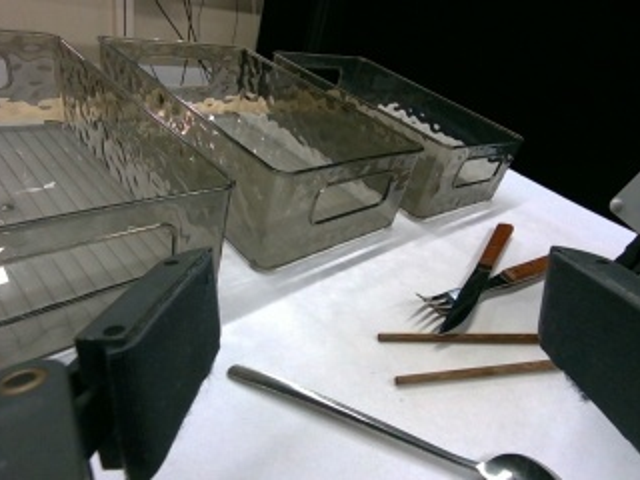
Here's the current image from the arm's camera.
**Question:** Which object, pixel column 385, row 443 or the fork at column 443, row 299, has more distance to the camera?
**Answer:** The fork at column 443, row 299

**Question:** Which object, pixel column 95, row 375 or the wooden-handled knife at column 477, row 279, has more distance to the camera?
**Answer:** The wooden-handled knife at column 477, row 279

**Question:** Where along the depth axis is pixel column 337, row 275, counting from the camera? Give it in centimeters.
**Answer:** ~31.2 centimeters

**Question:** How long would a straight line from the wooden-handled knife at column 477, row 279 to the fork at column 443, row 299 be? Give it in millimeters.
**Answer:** ~40 millimeters

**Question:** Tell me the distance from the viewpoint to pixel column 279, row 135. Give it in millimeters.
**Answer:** ~485 millimeters

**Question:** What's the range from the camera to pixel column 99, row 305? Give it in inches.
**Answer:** ~8.3 inches

